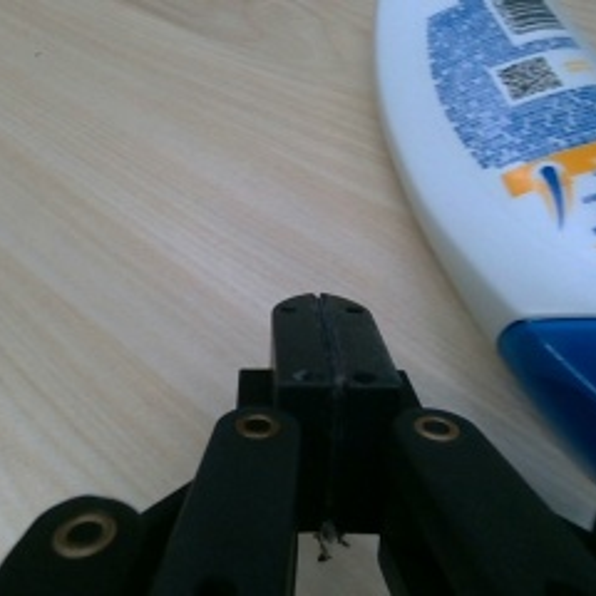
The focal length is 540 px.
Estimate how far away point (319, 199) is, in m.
0.166
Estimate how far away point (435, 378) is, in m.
0.133
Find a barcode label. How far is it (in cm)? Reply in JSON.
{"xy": [527, 78], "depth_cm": 13.6}
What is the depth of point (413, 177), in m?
0.142
